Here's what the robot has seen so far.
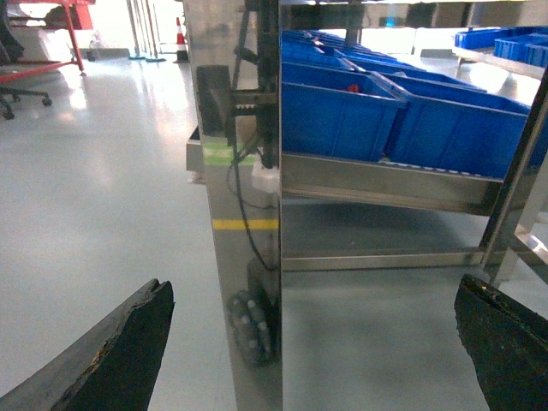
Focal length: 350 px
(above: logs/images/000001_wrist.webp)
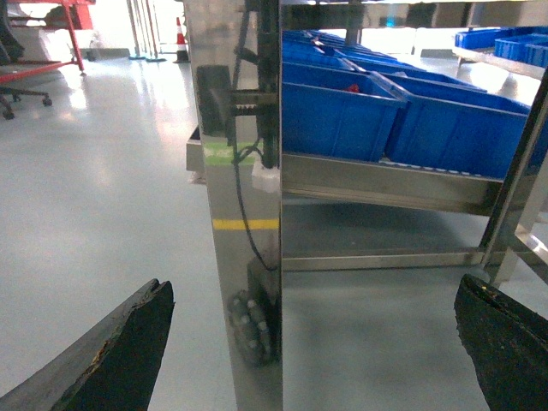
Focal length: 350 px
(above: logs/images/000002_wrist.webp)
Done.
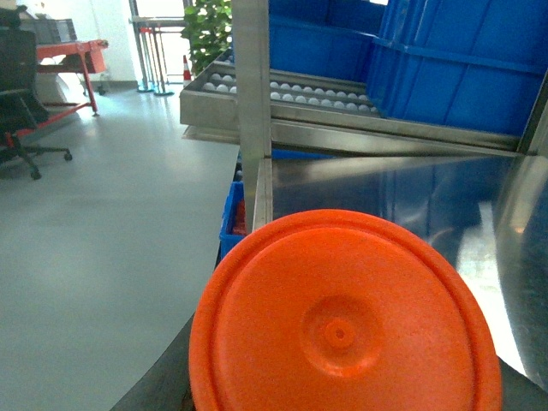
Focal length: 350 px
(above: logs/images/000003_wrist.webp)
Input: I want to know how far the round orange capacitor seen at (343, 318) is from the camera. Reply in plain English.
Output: Relative to the camera, the round orange capacitor seen at (343, 318) sits at a depth of 6.7 centimetres.
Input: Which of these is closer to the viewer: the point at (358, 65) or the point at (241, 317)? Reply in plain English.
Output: The point at (358, 65) and the point at (241, 317) differ in depth, and the closer of them is the point at (241, 317).
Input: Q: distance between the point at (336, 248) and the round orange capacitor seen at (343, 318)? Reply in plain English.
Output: In the real scene, the point at (336, 248) and the round orange capacitor seen at (343, 318) are separated by 1.4 centimetres, point to point.
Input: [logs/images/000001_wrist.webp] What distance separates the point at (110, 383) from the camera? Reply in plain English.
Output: The point at (110, 383) appears at a camera distance of 7.0 centimetres.
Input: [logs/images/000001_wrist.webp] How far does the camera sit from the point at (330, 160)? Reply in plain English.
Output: In camera coordinates, the point at (330, 160) has a depth of 81.2 centimetres.
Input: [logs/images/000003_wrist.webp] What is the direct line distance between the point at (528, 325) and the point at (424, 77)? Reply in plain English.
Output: The segment joining the point at (528, 325) and the point at (424, 77) has a length of 59.3 centimetres.
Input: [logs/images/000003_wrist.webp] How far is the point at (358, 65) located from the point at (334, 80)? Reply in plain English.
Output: Measured point to point, the point at (358, 65) and the point at (334, 80) are 11.5 centimetres apart.
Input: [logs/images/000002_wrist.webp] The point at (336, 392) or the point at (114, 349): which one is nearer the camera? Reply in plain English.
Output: In the depth comparison of the point at (336, 392) and the point at (114, 349), the closer one is the point at (114, 349).
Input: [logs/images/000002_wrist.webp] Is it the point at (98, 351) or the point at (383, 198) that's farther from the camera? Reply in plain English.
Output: In terms of distance to the camera, between the point at (98, 351) and the point at (383, 198) the larger belongs to the point at (383, 198).
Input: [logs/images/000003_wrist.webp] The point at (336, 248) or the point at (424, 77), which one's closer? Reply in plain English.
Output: Between the point at (336, 248) and the point at (424, 77), the nearer to the camera turns out to be the point at (336, 248).
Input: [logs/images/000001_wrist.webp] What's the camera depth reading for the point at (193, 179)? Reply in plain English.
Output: From where the picture was taken, the point at (193, 179) is about 86.7 centimetres away.
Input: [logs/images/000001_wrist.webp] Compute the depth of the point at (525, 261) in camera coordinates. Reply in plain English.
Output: In camera coordinates, the point at (525, 261) has a depth of 75.2 centimetres.
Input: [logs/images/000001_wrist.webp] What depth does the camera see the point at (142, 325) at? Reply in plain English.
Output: The range from the camera to the point at (142, 325) is 8.2 centimetres.
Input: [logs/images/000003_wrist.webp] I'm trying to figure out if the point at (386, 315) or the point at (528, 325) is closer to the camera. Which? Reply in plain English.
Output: For the point at (386, 315) versus the point at (528, 325), closer to the camera is the point at (386, 315).
